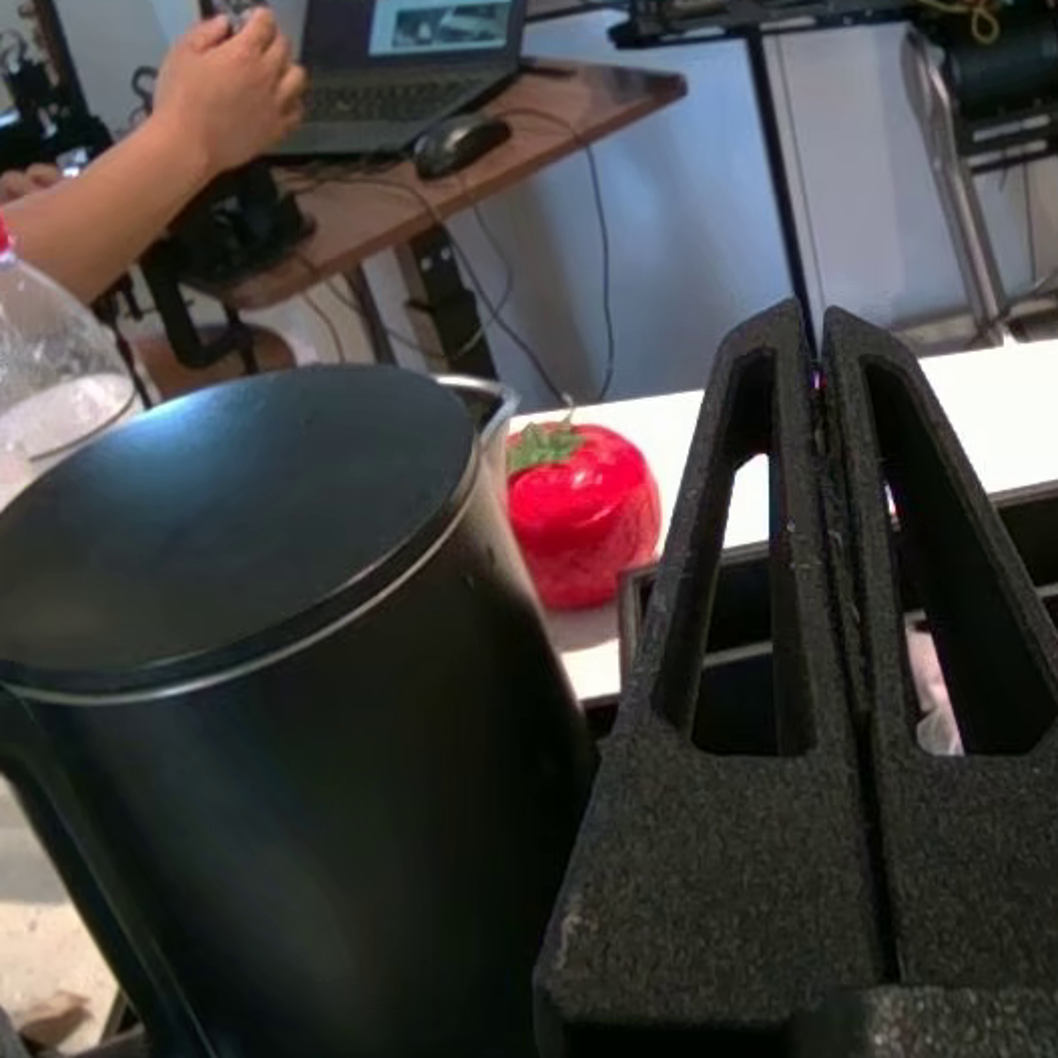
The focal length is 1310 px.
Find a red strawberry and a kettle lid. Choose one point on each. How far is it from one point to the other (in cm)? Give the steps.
Red strawberry: at (587, 506), depth ~ 52.1 cm
Kettle lid: at (239, 516), depth ~ 28.2 cm
Offset across the image ~ 5.7 cm
Depth offset = 52.1 - 28.2 = 23.9 cm
Straight-line distance = sqrt(offset across the image**2 + depth offset**2) = sqrt(5.7**2 + 23.9**2) = 24.6 cm
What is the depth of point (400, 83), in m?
1.48
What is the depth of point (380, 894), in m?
0.28
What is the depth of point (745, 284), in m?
1.95
